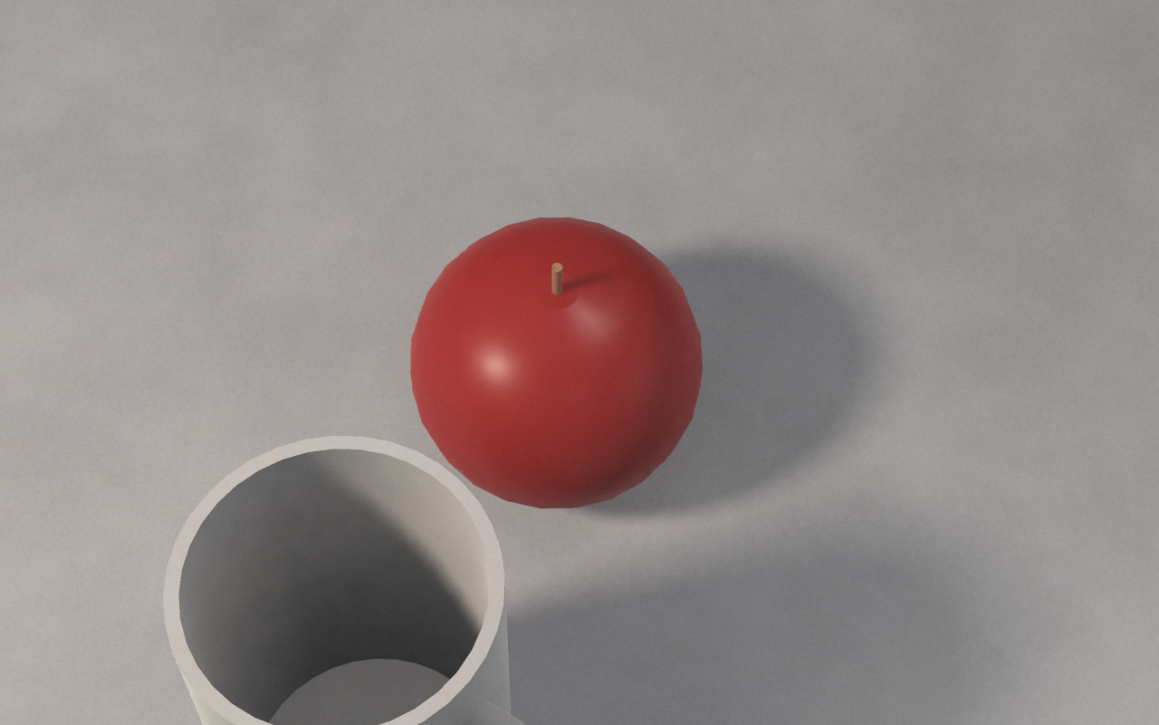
Along the camera's viewing axis, pixel (397, 365) is 55 centimetres out.
The camera is separated from pixel (666, 278) by 50 centimetres.
Comparing how far pixel (540, 104) and pixel (1084, 628) are from the camera, the farther is pixel (540, 104).
